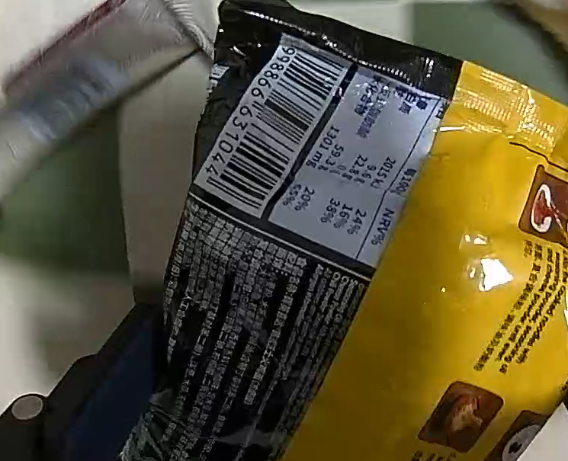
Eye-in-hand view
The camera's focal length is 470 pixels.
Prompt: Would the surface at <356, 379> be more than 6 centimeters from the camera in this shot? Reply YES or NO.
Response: YES

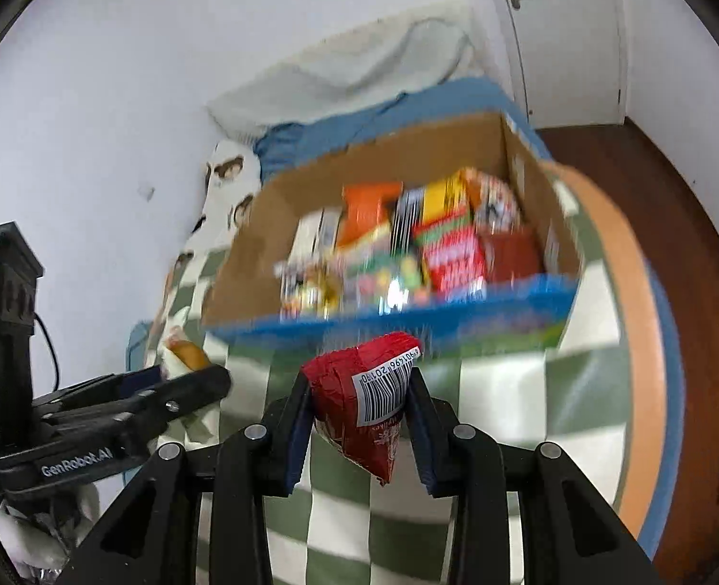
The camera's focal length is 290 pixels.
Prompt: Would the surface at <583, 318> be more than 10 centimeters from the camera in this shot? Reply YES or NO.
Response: YES

